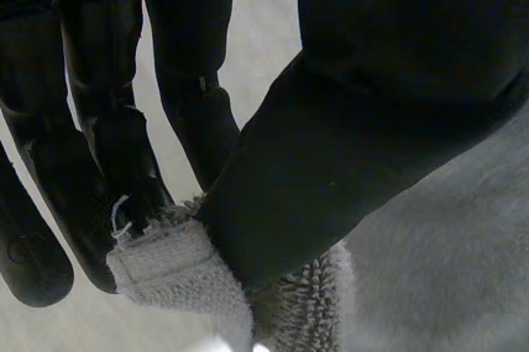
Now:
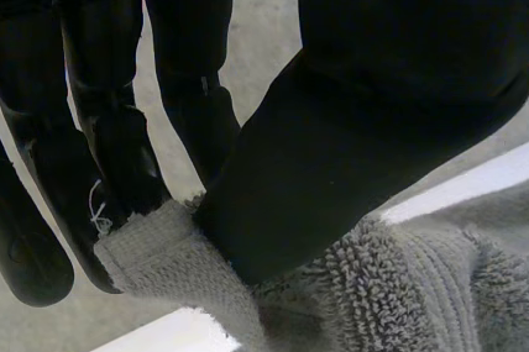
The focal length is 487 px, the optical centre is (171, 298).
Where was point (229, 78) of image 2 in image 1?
hidden
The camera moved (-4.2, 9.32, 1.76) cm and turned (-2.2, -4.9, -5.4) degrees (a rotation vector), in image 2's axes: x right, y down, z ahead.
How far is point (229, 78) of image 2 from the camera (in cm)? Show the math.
In image 1: hidden, so can't triangulate
Estimated depth: about 64.8 cm
